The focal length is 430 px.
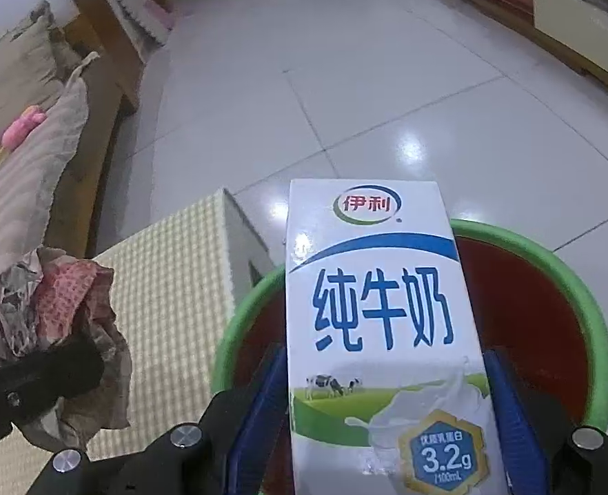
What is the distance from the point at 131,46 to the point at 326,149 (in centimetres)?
181.3

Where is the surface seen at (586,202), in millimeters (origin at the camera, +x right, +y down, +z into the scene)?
(593, -99, 751)

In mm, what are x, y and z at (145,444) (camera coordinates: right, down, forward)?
(-136, 156, 303)

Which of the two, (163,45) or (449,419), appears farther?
(163,45)

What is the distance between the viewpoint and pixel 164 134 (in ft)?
5.297

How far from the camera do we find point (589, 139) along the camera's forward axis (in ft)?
2.754

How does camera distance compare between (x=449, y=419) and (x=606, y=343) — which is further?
(x=606, y=343)

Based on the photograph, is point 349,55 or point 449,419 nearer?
point 449,419

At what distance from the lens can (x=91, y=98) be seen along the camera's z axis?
4.702 feet

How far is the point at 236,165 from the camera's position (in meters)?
1.274

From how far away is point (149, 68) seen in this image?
2.315 m

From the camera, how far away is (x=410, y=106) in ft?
3.749

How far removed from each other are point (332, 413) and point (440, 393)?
0.027 metres

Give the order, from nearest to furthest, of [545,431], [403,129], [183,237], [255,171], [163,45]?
[545,431] → [183,237] → [403,129] → [255,171] → [163,45]

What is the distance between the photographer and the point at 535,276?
9.93 inches

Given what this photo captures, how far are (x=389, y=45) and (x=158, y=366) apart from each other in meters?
1.428

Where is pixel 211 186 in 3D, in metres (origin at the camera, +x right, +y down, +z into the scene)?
(-0.285, -0.184, 1.259)

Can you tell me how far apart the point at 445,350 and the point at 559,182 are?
2.930 ft

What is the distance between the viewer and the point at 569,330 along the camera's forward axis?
0.223 meters

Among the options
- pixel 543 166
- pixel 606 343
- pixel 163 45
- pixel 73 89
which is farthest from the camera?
pixel 163 45

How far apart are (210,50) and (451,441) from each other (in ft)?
7.649

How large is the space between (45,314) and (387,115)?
1141 mm

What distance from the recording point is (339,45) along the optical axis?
1547 mm
